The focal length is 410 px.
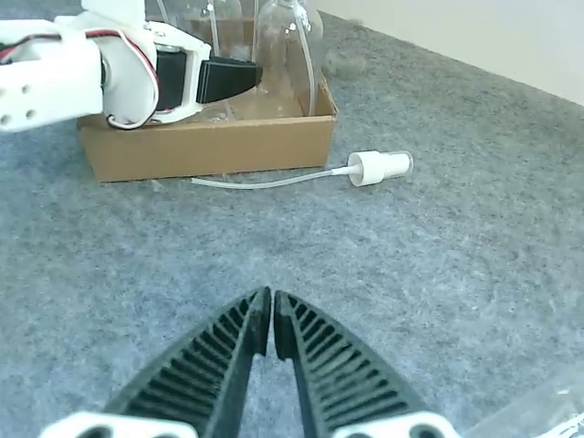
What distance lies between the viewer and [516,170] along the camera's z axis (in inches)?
12.21

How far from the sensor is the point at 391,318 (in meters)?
0.218

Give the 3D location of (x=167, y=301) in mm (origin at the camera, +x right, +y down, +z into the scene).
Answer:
(-70, 43, 213)

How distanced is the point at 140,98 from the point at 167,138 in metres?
0.042

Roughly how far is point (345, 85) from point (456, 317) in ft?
0.765

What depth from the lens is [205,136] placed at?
249mm

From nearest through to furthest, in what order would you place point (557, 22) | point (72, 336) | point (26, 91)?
point (26, 91) < point (72, 336) < point (557, 22)

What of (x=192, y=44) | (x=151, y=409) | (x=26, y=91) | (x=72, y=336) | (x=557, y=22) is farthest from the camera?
(x=557, y=22)

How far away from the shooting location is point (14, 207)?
24.4 cm

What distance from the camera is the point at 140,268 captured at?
22.5 cm

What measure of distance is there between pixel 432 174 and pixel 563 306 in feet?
0.385

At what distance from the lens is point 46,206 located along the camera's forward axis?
247 mm

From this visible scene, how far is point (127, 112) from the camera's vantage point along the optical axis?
210mm

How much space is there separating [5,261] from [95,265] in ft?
0.153

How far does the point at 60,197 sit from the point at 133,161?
50 millimetres

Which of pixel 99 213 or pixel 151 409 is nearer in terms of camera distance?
pixel 151 409

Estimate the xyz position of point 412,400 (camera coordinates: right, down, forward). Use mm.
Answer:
(22, 37, 84)

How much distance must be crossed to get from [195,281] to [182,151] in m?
0.083

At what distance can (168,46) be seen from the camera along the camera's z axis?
211mm

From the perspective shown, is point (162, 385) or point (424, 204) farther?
point (424, 204)

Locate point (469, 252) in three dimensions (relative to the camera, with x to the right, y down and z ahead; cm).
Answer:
(10.2, 2.0, 25.3)

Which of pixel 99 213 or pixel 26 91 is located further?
pixel 99 213

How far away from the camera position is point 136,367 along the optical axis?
19.0 cm
